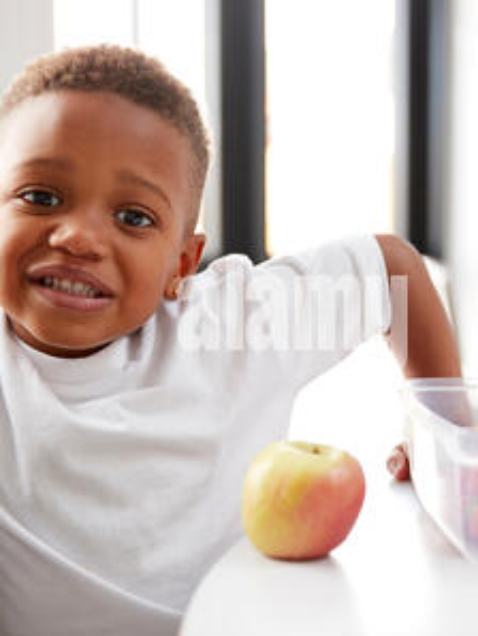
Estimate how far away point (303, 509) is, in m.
0.55
